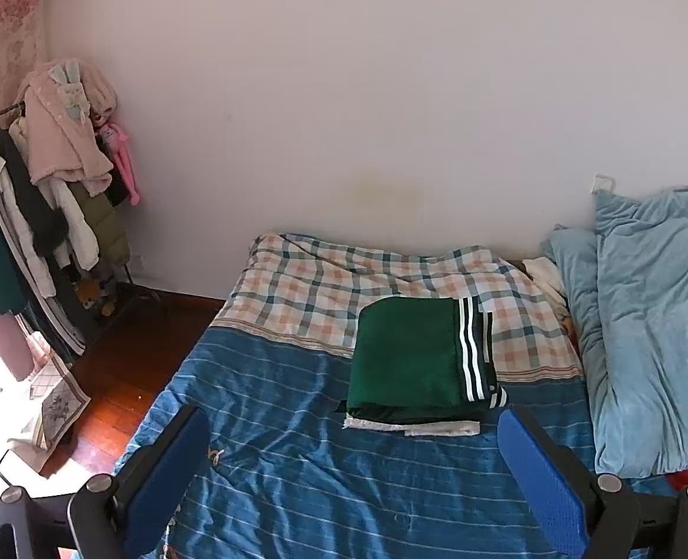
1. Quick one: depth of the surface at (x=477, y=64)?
About 882 mm
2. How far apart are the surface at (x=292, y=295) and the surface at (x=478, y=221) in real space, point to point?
About 684 mm
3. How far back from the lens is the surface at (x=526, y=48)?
About 802 mm
